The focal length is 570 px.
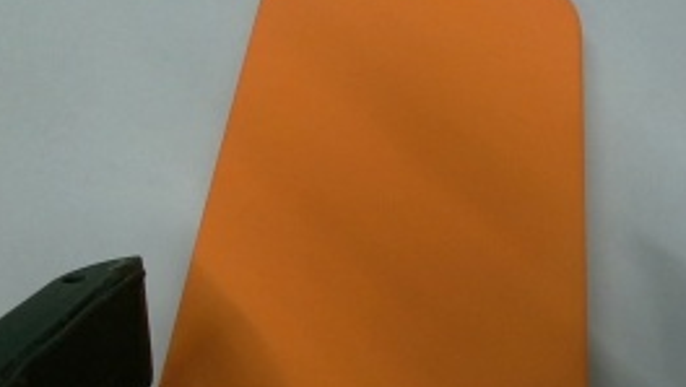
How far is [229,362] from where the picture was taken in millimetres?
97

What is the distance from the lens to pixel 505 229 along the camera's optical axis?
4.16 inches

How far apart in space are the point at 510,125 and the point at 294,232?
0.049 m

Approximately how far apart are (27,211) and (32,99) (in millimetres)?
29

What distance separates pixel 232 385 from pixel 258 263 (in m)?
0.022

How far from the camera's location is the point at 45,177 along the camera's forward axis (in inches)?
5.08

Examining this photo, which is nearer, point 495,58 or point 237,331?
point 237,331

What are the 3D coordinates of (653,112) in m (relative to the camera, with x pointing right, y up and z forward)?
(0.072, 0.019, 0.129)

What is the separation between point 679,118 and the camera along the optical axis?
0.128 m

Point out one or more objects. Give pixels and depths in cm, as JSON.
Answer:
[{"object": "case", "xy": [401, 183], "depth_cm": 11.1}]

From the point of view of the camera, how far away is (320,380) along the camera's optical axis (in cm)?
9.5

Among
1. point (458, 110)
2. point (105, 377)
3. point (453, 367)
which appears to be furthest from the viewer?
point (458, 110)

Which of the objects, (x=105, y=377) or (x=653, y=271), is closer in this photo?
(x=105, y=377)

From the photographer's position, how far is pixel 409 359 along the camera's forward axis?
96mm

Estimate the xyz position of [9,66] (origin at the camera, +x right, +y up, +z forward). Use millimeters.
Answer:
(-81, 31, 142)

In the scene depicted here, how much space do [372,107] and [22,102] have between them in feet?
0.277

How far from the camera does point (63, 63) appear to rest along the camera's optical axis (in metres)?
0.142

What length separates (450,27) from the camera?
127 mm
